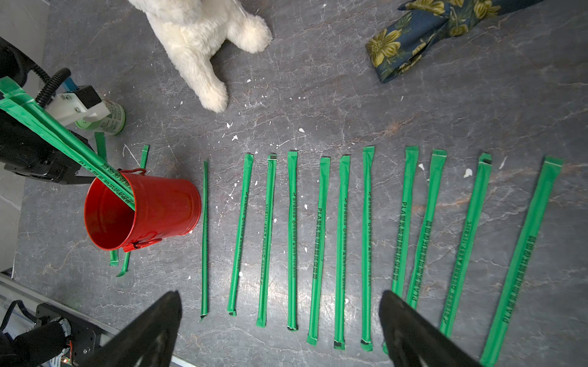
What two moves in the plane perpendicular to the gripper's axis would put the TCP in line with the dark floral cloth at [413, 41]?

Move 15.3 cm to the right and 12.0 cm up.

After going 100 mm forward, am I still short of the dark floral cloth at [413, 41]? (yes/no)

yes

